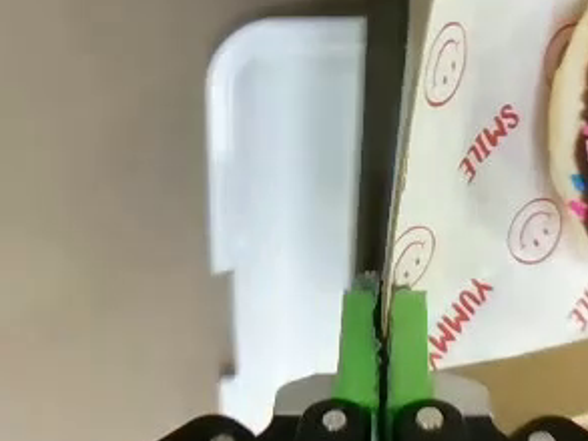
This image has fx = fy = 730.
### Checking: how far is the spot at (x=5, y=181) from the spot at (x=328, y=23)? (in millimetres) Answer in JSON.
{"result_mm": 264}

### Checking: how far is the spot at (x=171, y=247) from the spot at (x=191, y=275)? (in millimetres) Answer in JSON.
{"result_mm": 28}

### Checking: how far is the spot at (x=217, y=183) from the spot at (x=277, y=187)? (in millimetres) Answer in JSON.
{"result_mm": 52}

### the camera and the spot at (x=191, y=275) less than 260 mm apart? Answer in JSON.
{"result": false}

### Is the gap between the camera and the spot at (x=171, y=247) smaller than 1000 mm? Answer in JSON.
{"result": true}

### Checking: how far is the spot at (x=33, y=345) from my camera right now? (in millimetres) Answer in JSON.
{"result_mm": 573}

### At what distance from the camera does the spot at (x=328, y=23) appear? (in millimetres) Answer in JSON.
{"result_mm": 472}

